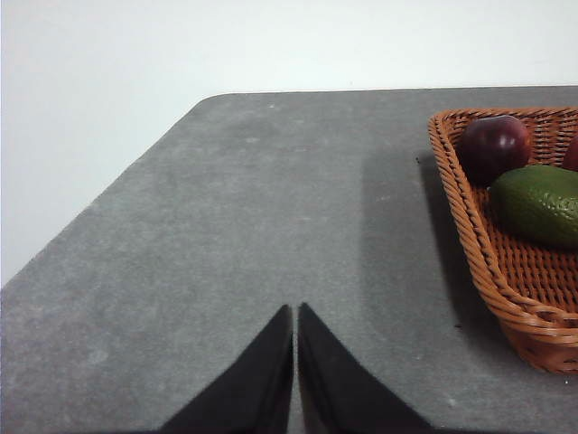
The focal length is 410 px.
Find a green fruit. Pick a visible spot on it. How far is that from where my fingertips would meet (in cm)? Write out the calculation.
Where the fingertips would meet: at (299, 316), depth: about 12.3 cm
Green fruit: at (533, 198), depth: about 28.8 cm
Ahead = object depth - fingertip depth = 28.8 - 12.3 = 16.5 cm
Right of the fingertips: about 16.4 cm
Down from the fingertips: about -4.3 cm
Distance = sqrt(ahead^2 + right^2 + down^2) = sqrt(16.5^2 + 16.4^2 + (-4.3)^2) = 23.7 cm
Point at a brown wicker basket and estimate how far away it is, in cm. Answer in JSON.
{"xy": [526, 282], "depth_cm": 27.4}
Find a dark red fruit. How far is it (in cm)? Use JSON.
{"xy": [492, 148], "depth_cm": 35.4}
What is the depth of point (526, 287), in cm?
27.0
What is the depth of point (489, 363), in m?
0.236
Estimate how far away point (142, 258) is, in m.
0.340
